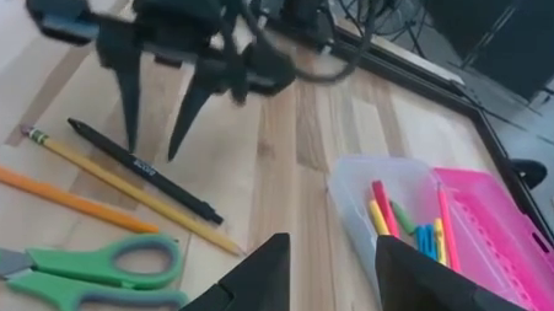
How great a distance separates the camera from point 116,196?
295 millimetres

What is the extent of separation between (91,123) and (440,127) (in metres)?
0.507

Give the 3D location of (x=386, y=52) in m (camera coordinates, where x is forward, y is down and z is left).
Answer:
(0.716, -0.184, -0.196)

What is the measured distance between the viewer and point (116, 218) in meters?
0.279

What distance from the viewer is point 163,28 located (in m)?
0.296

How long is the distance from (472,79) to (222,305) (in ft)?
13.294

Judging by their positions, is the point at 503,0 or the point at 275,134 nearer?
the point at 275,134

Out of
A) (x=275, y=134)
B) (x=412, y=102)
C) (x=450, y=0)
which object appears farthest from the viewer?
(x=450, y=0)

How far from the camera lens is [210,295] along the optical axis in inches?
2.74

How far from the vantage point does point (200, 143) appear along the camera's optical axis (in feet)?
1.226

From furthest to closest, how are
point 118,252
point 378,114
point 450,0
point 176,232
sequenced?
point 450,0
point 378,114
point 176,232
point 118,252

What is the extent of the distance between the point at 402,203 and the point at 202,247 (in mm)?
234

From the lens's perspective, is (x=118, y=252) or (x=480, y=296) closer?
(x=480, y=296)

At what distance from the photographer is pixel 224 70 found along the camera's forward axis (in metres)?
0.305

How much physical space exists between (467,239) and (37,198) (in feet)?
1.217

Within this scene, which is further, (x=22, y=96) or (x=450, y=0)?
(x=450, y=0)

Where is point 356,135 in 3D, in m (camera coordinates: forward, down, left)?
(0.501, -0.024, -0.101)

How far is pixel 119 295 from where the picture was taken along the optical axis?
0.238m

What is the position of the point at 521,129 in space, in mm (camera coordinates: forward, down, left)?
(3354, -224, -2114)

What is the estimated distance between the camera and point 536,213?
0.523 meters

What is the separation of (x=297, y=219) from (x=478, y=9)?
159.24 inches

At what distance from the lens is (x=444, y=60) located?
3.605 meters

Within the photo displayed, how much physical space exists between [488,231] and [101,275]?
0.429 m
